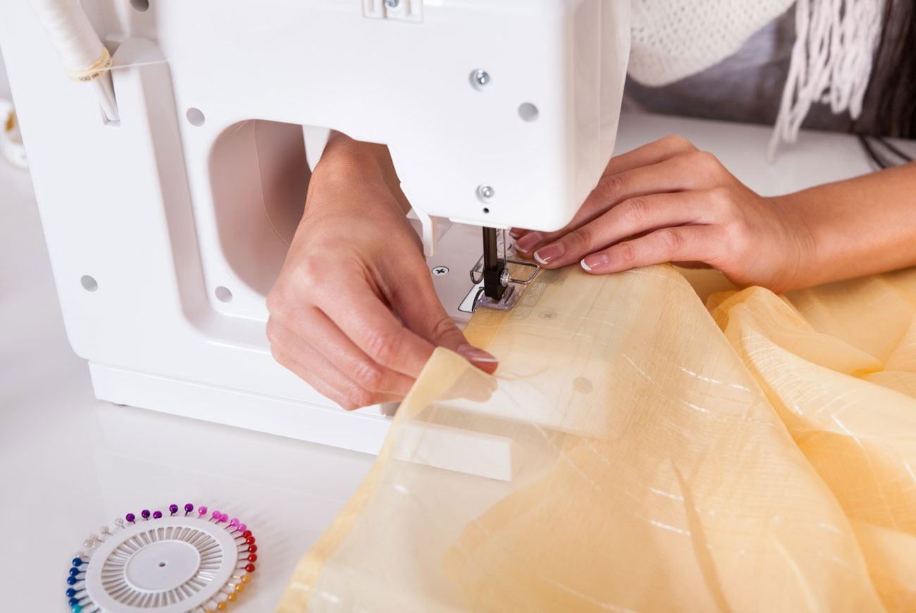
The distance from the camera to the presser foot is 29.0 in.
